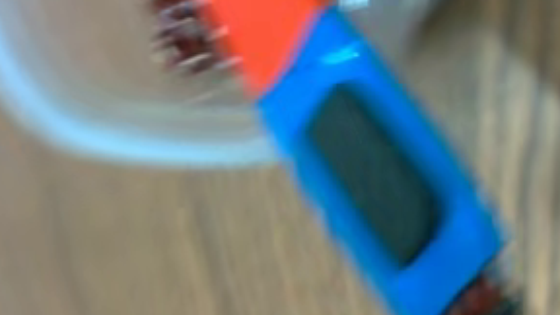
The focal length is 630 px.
Operator: How much is the distance from the surface at (473, 41) to the surface at (67, 0)?
Robot: About 104 mm.
Operator: farther from camera: the surface at (473, 41) than the surface at (411, 275)? True or false?
Robot: True.
Operator: Is it the case that the surface at (382, 214) is closer to the camera than the surface at (259, 302)? True or false?
Robot: True.
Operator: Depth check: which is nearer the camera, the surface at (341, 123) or the surface at (67, 0)?
Robot: The surface at (341, 123).
Operator: If you stretched a string from the surface at (333, 90) straight to the surface at (259, 302), how long would it be?
Robot: About 168 mm.
Operator: Depth to the surface at (333, 90), please.
Robot: About 91 mm.
